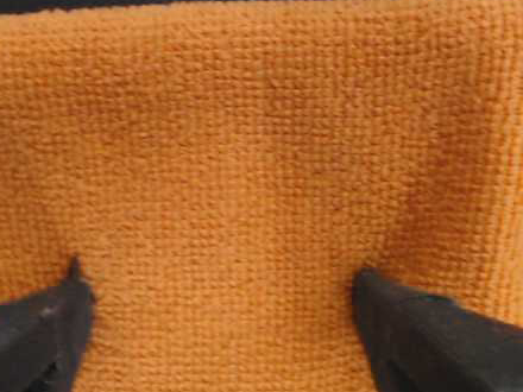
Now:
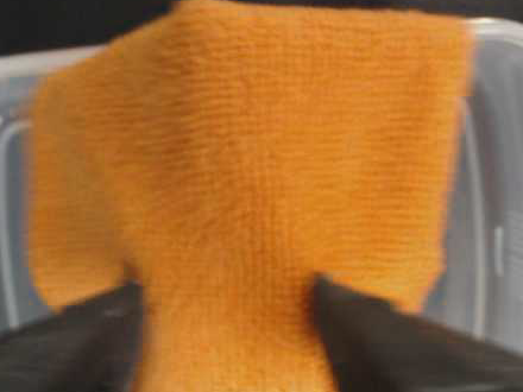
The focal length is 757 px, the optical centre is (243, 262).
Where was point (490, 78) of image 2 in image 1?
out of view
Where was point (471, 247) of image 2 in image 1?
out of view
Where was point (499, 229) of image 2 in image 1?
out of view
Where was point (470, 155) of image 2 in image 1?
out of view
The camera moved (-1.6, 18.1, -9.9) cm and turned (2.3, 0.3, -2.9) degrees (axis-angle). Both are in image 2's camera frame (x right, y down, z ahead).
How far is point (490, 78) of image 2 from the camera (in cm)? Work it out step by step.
Same point in image 1: out of view, so can't triangulate
Estimated depth ≈ 26.2 cm
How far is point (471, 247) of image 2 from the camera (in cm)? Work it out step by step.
Same point in image 1: out of view, so can't triangulate
Estimated depth ≈ 27.6 cm
